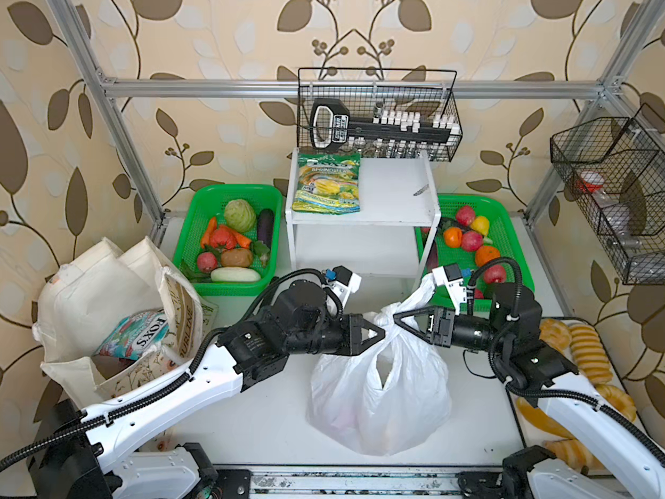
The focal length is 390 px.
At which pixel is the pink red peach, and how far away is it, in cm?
(472, 241), 108.8 cm
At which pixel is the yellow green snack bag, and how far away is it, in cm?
(327, 184), 78.4 cm
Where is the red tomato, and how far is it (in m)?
(223, 235), 1.085 m
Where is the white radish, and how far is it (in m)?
(222, 274), 1.034 m
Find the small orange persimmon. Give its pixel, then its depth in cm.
(453, 235), 110.4 cm
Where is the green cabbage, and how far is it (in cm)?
(240, 215), 110.4 cm
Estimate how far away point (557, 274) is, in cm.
114.7
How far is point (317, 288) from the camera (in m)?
0.570
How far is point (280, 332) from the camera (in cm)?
55.5
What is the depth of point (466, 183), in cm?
117.4
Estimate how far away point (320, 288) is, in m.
0.571
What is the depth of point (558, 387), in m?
0.539
